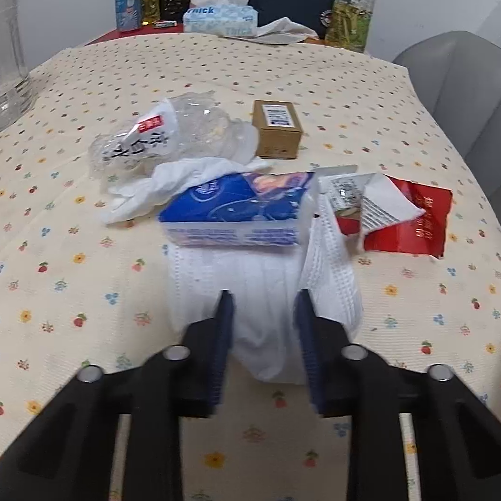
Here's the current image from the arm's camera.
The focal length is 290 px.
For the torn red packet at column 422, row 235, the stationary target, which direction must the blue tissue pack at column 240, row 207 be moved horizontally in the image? right
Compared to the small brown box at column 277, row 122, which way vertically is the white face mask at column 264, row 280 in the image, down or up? down
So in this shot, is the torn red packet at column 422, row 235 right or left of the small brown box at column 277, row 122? right
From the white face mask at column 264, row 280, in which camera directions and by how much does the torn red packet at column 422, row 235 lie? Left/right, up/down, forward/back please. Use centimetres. 9.7 to the right, 1.8 up, 3.4 forward
